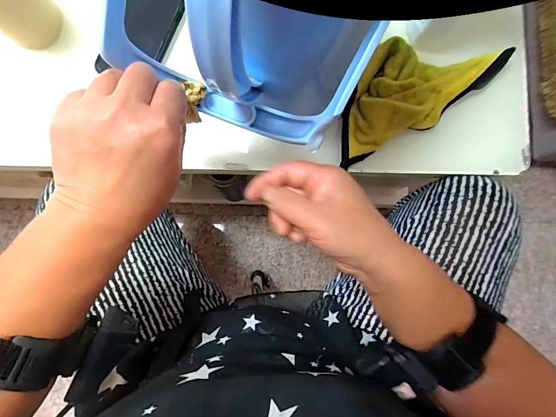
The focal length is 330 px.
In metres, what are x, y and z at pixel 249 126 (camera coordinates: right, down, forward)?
(-0.026, -0.073, 0.299)

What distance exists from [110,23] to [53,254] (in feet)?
0.505

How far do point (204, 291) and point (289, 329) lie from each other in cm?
14.9

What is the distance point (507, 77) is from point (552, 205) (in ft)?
1.971

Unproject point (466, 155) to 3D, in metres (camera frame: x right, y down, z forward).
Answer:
(0.243, -0.069, 0.443)

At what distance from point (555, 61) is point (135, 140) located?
87.4 cm

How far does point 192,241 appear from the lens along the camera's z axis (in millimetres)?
812

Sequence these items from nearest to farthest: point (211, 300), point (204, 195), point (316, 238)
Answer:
1. point (316, 238)
2. point (211, 300)
3. point (204, 195)

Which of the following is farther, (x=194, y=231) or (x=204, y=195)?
(x=194, y=231)

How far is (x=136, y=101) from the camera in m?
0.208

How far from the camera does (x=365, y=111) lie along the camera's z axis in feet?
1.246

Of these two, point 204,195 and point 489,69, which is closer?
point 489,69

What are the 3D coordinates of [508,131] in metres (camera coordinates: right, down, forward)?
(0.281, -0.094, 0.419)

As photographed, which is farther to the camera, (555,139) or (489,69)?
(555,139)

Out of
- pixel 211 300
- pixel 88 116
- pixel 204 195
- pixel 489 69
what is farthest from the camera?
pixel 204 195

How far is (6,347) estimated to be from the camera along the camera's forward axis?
0.198 metres

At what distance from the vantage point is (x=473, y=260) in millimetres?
370

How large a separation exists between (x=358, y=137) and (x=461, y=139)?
0.521 ft

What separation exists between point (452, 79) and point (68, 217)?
1.357 ft

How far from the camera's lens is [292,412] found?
0.219m

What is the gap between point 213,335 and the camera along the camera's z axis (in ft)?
1.211

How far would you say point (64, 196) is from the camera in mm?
212

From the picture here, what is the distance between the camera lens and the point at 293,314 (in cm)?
41.3
